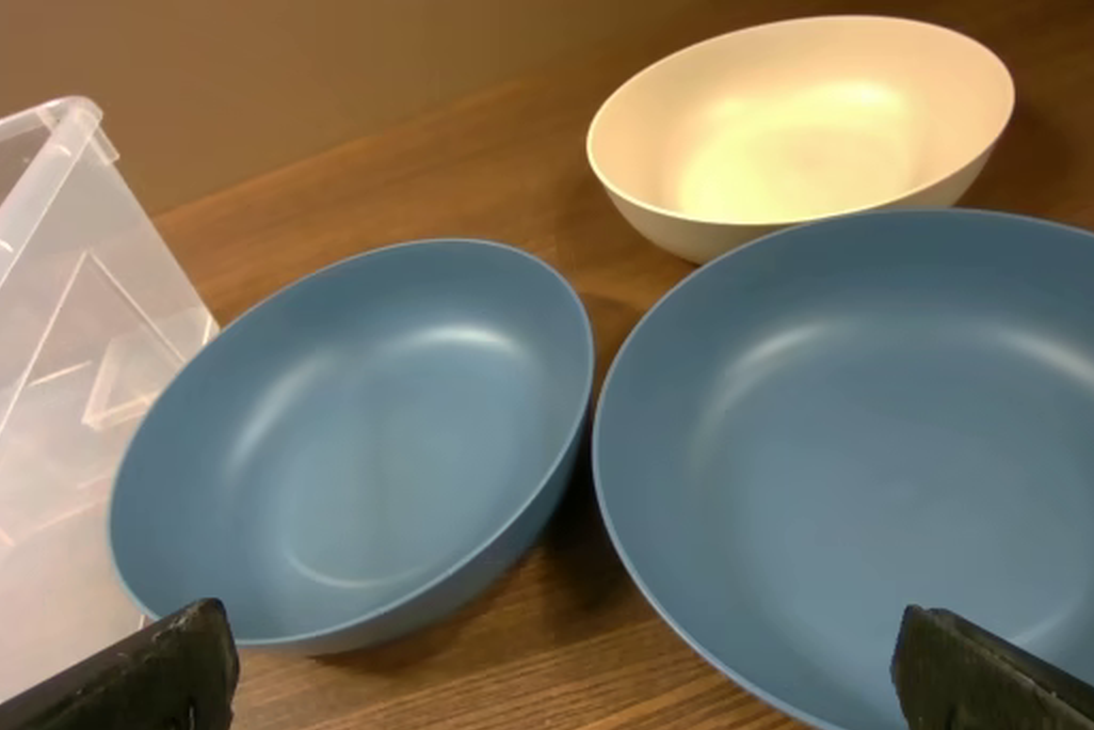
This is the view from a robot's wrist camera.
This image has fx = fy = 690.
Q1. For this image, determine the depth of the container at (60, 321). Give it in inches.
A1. 11.0 in.

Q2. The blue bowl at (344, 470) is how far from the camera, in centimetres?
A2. 31.1 cm.

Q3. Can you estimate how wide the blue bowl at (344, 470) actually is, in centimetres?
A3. 19.1 cm.

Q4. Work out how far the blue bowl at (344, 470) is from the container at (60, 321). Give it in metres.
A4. 0.127 m.

